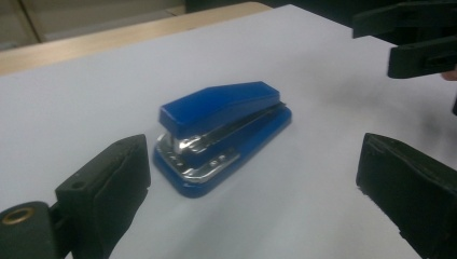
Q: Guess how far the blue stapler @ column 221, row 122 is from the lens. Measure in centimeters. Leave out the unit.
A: 16.5
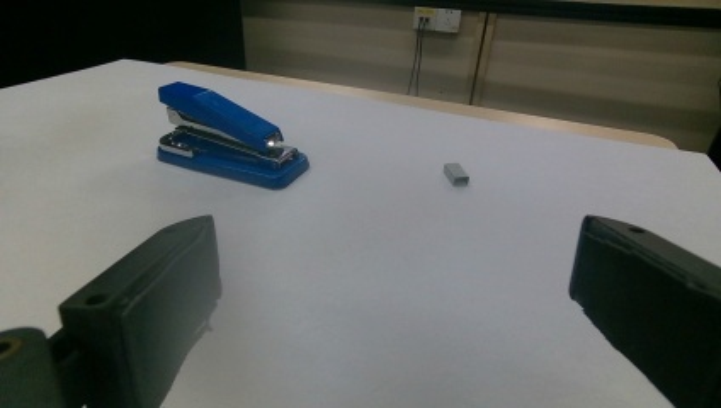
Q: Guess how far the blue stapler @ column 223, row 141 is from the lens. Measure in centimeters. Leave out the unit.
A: 30.5
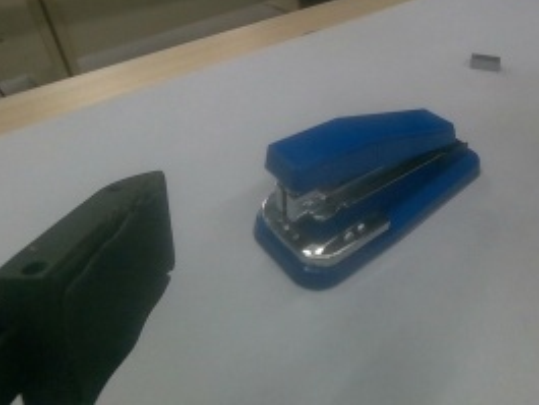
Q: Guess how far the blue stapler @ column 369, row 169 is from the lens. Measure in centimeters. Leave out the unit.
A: 20.7
